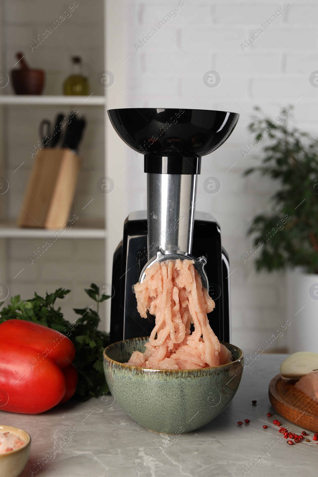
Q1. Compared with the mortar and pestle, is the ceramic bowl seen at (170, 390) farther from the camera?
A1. no

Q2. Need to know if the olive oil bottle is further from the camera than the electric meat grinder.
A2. yes

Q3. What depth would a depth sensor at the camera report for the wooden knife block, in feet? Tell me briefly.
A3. Approximately 5.8 feet.

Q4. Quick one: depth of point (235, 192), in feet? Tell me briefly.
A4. About 6.1 feet from the camera.

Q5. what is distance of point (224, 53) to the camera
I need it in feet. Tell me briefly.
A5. About 6.0 feet.

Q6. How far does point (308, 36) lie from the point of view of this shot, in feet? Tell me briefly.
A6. Approximately 6.0 feet.

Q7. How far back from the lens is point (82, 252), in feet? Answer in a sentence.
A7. It's about 6.5 feet away.

